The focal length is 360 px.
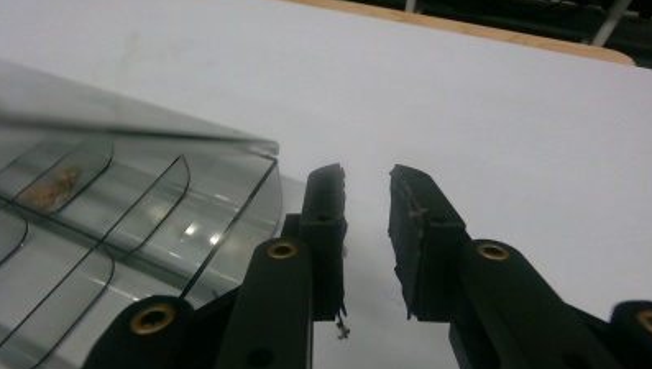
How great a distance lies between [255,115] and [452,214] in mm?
205

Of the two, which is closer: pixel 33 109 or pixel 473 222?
pixel 473 222

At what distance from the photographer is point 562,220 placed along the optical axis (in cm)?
20.0

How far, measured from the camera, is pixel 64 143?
23.7 cm

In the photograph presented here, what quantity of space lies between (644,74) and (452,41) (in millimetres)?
158

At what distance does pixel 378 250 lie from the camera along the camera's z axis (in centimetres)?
18.8

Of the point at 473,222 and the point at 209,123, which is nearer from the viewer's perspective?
the point at 473,222

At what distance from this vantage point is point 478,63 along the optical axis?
301 mm

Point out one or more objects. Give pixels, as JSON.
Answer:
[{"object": "box", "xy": [107, 222]}]

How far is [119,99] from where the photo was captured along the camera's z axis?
10.68 inches

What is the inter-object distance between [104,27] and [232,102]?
0.613ft

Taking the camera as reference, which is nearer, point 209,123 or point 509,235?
point 509,235

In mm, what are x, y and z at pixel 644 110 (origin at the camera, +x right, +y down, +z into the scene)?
(238, -55, 261)

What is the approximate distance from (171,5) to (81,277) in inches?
12.20

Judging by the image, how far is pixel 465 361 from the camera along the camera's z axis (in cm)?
6.3

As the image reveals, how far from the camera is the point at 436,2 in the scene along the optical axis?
5.807ft

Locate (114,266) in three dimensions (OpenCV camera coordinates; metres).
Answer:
(-0.106, 0.041, 0.179)

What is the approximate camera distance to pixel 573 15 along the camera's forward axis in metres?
1.669
